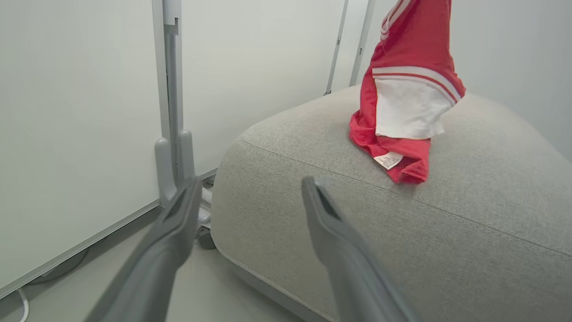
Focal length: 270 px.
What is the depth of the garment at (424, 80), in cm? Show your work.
Physical span ≈ 12.7 cm
Endpoints: (370, 62), (463, 94)
Apparent span = √((463 - 370)² + (94 - 62)²) = 98 px
Depth = focal length × physical span / apparent span = 270 × 12.7 / 98 = 35.0 cm
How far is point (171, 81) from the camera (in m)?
0.61
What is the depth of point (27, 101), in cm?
38.4
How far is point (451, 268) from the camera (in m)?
0.28
